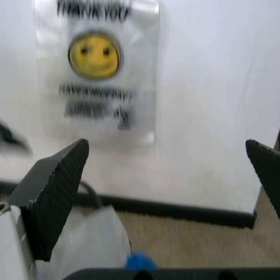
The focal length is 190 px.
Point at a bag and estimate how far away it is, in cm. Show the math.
Position in the image: (97, 70)
Edges: (38, 72), (155, 72)
Apparent size = 155 − 38 = 117 px
Physical size ≈ 30.9 cm
Depth = focal length × physical size / apparent size = 190 × 30.9 / 117 = 50.2 cm
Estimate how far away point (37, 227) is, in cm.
7.0
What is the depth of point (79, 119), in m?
0.532
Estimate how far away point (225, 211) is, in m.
0.629
